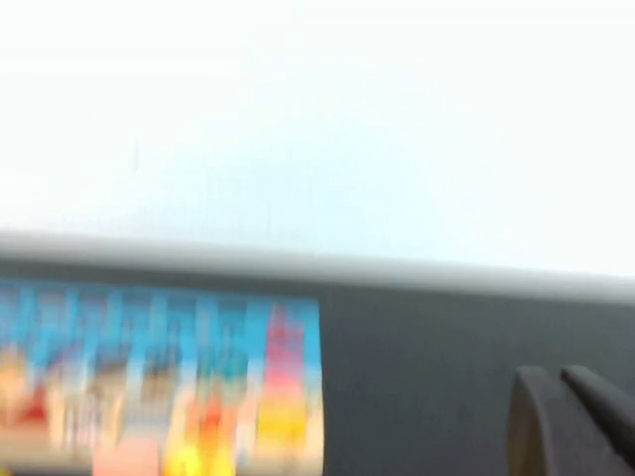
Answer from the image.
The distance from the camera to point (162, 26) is 21.3 inches.
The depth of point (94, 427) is 14.9 inches.
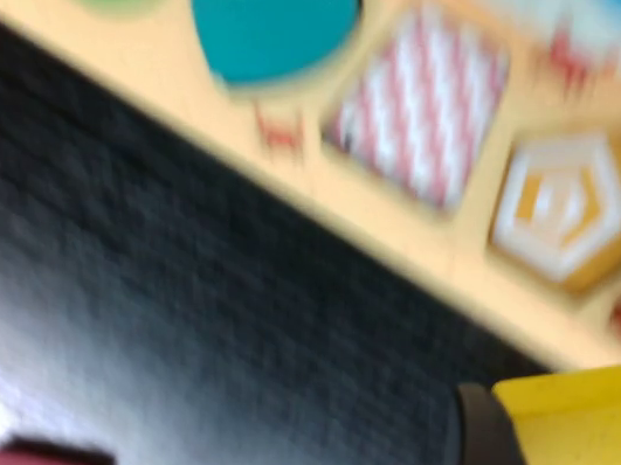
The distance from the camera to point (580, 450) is 4.1 inches.
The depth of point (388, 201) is 6.4 inches.
